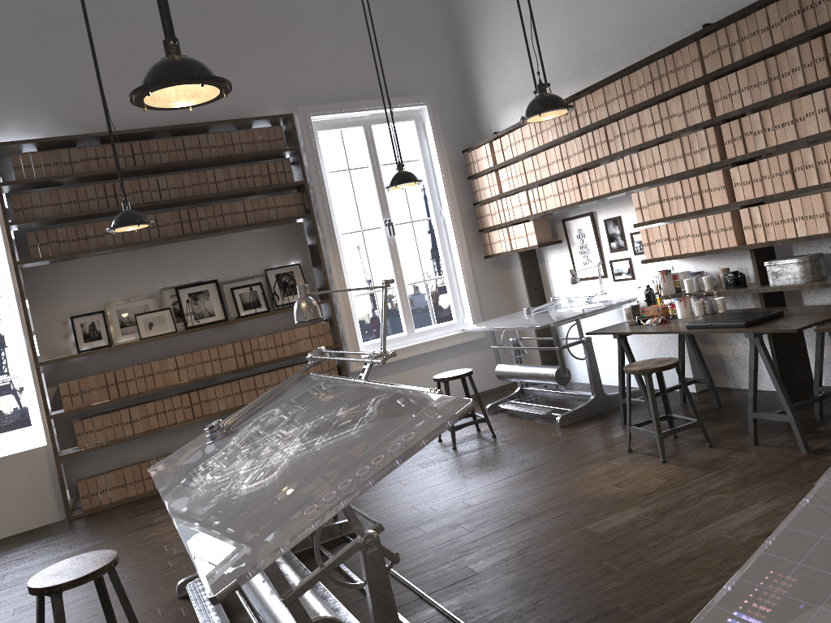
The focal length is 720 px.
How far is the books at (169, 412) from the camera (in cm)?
611.3
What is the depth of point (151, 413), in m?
6.016
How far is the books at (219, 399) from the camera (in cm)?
629.2
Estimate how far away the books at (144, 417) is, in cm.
602.5
